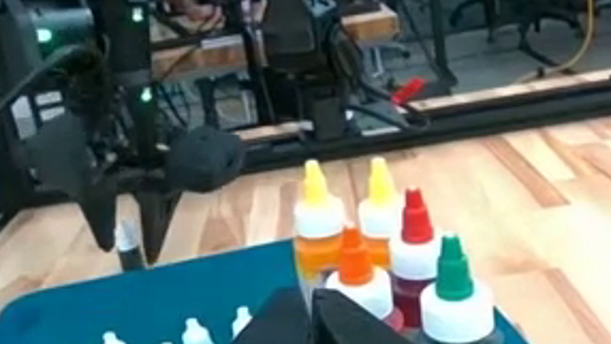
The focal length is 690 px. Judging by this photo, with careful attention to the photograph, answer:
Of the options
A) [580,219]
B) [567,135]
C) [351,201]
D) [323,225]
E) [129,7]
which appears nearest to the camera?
[323,225]

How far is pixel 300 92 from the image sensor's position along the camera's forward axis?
764mm

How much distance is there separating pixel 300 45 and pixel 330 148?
4.75 inches

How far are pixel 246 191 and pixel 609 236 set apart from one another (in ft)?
1.172

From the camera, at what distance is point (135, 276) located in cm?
39.9

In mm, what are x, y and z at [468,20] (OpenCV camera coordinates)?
(1021, -951, 4537)

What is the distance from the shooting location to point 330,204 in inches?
14.86

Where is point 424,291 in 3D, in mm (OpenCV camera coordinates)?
(47, 48, 280)

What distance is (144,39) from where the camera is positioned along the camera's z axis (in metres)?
0.501

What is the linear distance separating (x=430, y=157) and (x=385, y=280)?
43.2 centimetres

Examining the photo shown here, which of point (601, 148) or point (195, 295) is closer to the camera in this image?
point (195, 295)

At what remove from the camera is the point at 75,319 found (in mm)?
399

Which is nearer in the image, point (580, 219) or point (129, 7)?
point (129, 7)

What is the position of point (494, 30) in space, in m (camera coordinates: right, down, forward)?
(1.157, -0.865, 4.447)

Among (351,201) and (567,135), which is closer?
(351,201)

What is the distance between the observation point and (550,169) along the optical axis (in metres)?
0.645

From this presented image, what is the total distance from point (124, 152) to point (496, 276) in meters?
0.276

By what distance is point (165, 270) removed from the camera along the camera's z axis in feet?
1.311

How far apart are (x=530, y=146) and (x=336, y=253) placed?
16.02 inches

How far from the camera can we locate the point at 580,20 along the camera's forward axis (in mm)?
4452

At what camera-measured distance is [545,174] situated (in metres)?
0.642

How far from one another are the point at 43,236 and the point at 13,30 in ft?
1.035

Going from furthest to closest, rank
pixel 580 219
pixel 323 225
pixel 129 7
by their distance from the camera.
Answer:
pixel 580 219
pixel 129 7
pixel 323 225
